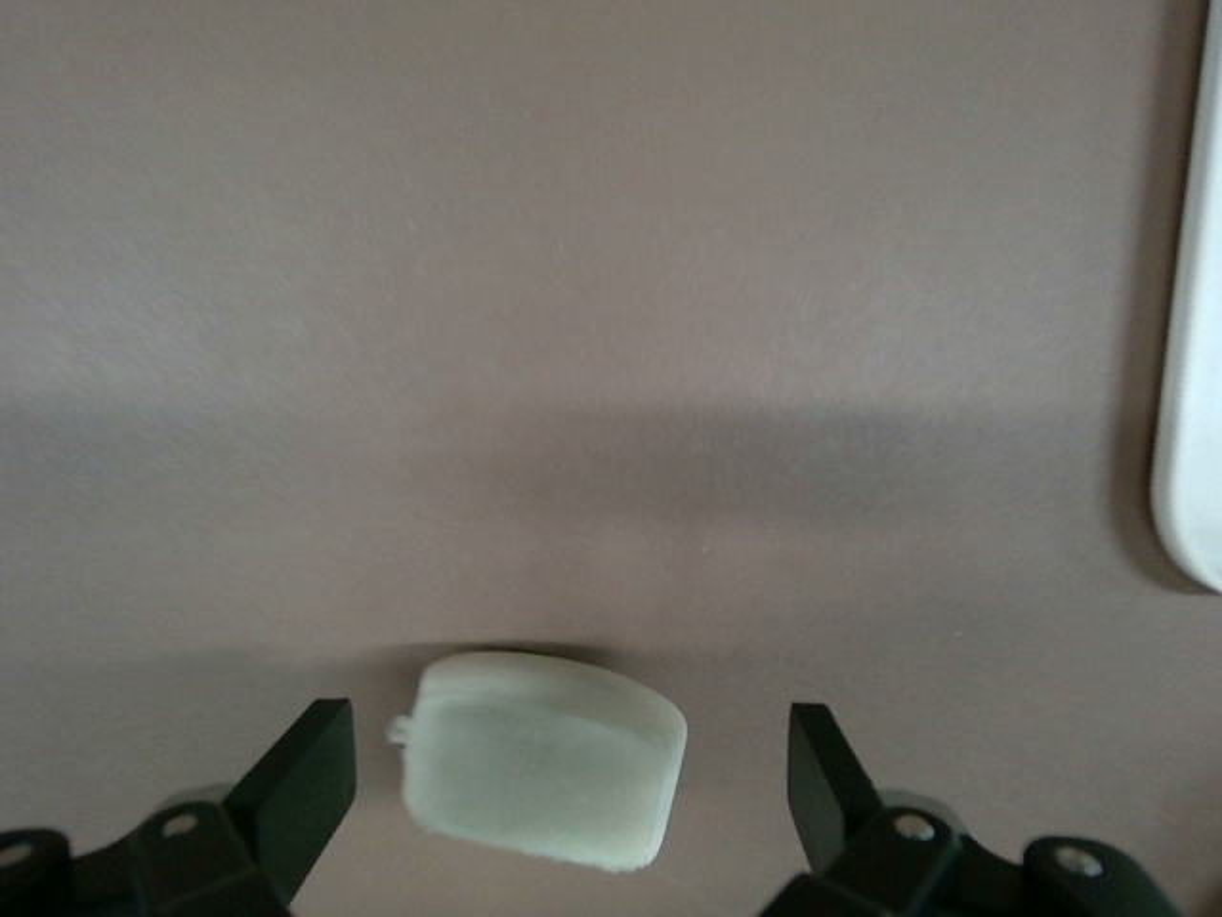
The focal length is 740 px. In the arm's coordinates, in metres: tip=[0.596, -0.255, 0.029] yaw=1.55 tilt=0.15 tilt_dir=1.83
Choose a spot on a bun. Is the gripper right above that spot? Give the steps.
Bun: pixel (548, 761)
Where the gripper would land: (564, 717)
Offset right in the picture: about -0.005 m
Offset up in the picture: about -0.010 m
Picture right, in the arm's axes = (cos(yaw), sin(yaw)) = (cos(1.55), sin(1.55)) = (0.021, 1.000)
Picture up, in the arm's axes = (-sin(yaw), cos(yaw)) = (-1.000, 0.021)
Move = offset right * picture right + offset up * picture up = -0.005 * (0.021, 1.000) + (-0.010) * (-1.000, 0.021) = (0.010, -0.005) m
New position = tip + move = (0.596, -0.255) + (0.010, -0.005) = (0.606, -0.260) m
Length of the move = sqrt(0.010^2 + (-0.005)^2) = 0.011 m
Lined up (within 0.02 m)? 0.011 < 0.02, so yes
